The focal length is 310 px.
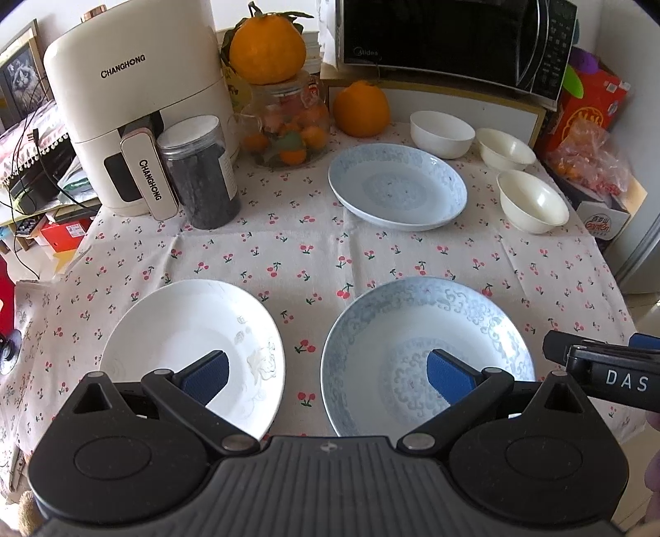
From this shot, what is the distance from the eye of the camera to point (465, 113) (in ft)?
1.676

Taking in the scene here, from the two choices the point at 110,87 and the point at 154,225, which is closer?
the point at 110,87

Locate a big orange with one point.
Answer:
(268,49)

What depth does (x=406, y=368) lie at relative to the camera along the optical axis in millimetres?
238

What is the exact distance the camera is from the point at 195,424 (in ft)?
0.214

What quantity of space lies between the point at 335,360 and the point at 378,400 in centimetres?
4.6

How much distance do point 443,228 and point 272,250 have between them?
7.94 inches

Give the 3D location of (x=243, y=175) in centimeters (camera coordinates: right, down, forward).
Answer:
(-12.0, -15.1, 41.0)

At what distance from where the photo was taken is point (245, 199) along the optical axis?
38.0cm

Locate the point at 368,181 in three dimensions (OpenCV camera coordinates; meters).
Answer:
(0.055, -0.131, 0.387)

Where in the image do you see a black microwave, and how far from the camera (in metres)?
(453, 41), 0.365 metres

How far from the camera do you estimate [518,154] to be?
426 millimetres

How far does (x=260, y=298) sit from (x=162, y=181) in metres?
0.171

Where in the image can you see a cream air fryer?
(136, 108)

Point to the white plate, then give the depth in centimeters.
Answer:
(185, 343), 25.6 centimeters

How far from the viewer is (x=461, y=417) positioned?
2.68 inches

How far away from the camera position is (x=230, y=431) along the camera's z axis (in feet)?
0.211

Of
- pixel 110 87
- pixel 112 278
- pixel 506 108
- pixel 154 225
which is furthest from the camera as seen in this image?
pixel 506 108

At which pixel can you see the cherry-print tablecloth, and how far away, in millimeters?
(322, 247), 325 millimeters

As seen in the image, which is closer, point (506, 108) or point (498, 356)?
point (498, 356)

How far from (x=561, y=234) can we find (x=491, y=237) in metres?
0.139

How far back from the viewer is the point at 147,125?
250mm
